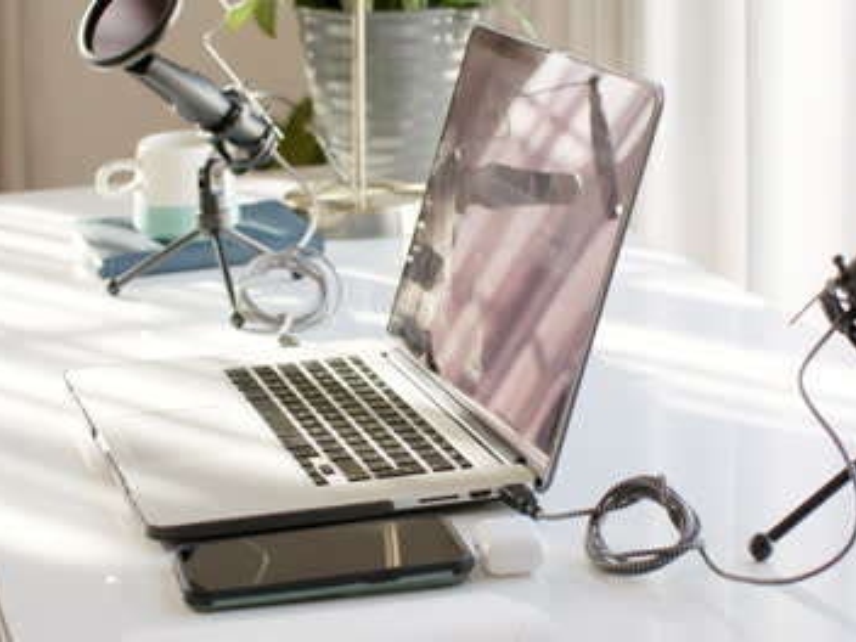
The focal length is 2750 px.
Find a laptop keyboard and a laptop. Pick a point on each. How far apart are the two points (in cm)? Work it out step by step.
Laptop keyboard: pixel (344, 421), depth ≈ 174.1 cm
Laptop: pixel (436, 344), depth ≈ 181.7 cm
Difference across the image ≈ 7.8 cm
Depth difference = 181.7 - 174.1 = 7.6 cm
Straight-line distance = √(difference across the image² + depth difference²) = √(7.8² + 7.6²) = 10.9 cm
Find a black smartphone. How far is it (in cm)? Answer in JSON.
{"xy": [324, 562], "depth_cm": 154.1}
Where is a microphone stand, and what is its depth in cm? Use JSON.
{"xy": [205, 227], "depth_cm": 216.6}
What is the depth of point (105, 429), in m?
1.736
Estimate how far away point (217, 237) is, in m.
2.146
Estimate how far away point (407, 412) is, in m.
1.755
